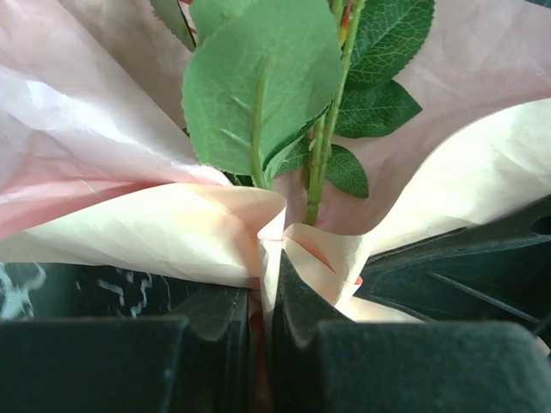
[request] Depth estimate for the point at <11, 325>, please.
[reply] The depth is 0.033 m.
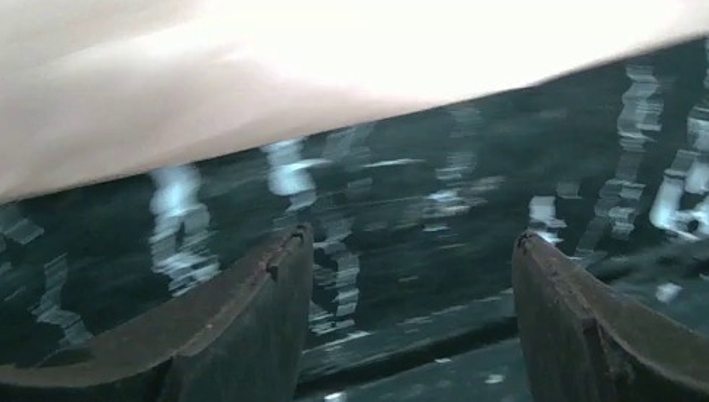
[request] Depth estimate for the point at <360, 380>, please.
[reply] The depth is 0.257 m.
